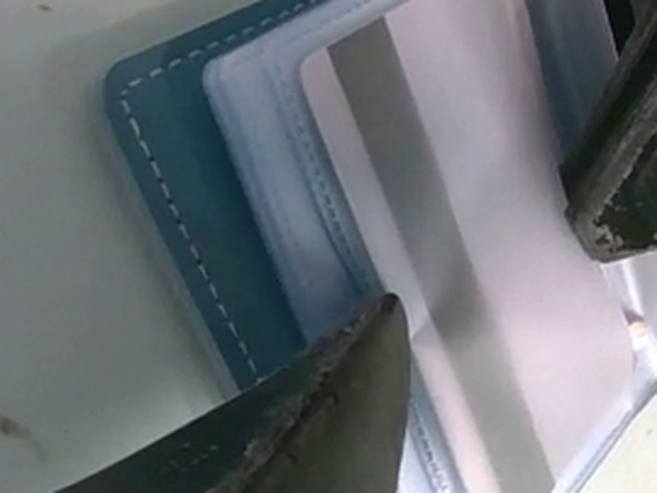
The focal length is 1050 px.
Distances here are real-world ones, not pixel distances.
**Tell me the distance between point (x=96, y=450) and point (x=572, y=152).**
8.7 centimetres.

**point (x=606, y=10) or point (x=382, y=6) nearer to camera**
Point (x=382, y=6).

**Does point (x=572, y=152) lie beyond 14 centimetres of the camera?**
Yes.

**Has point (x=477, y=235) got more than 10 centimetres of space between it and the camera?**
Yes.

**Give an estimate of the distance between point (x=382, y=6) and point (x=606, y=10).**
5.4 centimetres.

